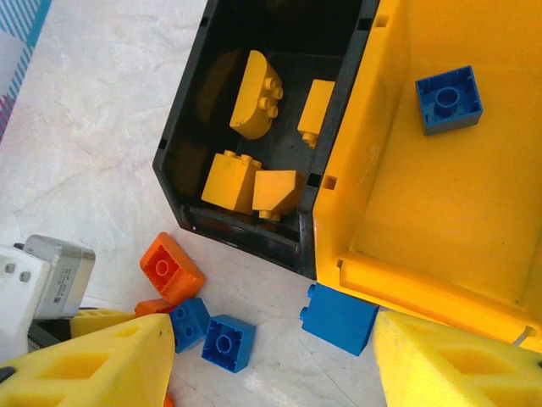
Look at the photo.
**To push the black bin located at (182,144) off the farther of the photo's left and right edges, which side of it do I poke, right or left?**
left

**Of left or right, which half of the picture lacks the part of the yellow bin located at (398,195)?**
left

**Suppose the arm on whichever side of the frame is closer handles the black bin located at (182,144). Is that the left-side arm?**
yes

